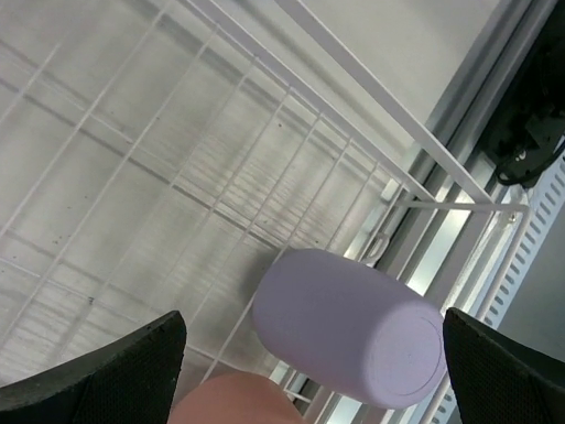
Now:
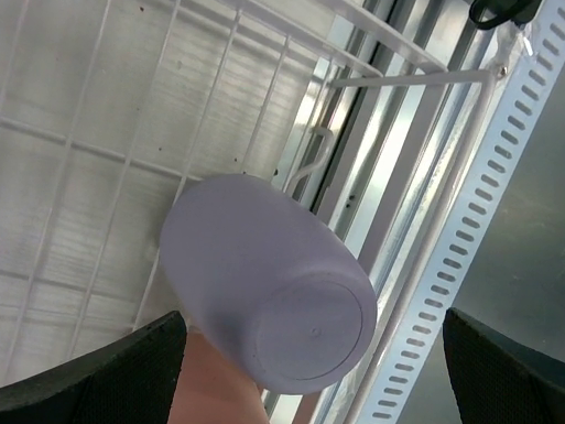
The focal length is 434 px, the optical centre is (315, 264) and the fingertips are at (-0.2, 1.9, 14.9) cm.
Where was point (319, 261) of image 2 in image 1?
[408, 303]
